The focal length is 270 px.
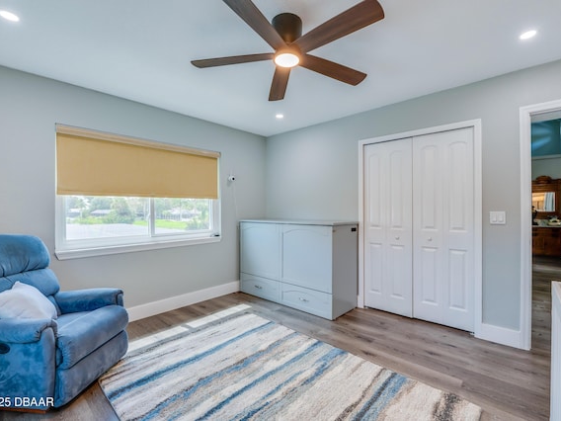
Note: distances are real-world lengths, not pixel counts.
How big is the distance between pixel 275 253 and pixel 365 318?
1380 mm

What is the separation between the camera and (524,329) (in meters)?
2.32

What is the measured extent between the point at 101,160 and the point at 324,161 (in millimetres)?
2666

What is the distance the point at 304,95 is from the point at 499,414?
9.85ft

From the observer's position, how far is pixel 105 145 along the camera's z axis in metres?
2.99

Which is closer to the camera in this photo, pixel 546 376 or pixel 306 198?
pixel 546 376

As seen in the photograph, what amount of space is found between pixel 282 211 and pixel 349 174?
4.26ft

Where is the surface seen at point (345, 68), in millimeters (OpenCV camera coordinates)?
(452, -982, 1865)

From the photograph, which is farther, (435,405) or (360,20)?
(435,405)

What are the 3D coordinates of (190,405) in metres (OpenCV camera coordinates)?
(-0.58, 1.26, 1.78)

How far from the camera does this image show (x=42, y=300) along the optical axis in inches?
81.4

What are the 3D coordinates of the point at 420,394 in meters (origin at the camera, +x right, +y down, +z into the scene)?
(0.94, 1.24, 1.79)

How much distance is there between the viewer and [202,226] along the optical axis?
3970 millimetres

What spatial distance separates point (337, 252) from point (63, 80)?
326cm

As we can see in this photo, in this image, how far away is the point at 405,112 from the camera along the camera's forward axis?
304cm

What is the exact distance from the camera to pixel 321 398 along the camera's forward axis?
181 cm

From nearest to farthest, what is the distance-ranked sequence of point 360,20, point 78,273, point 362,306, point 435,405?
point 360,20
point 435,405
point 78,273
point 362,306

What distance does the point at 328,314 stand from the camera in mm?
3079

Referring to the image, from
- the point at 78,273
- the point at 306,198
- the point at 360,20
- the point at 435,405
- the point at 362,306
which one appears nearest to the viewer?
the point at 360,20

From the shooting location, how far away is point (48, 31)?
6.43 ft

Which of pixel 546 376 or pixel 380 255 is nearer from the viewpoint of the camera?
pixel 546 376

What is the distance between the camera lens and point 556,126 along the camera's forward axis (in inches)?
256

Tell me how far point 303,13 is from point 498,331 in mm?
3116
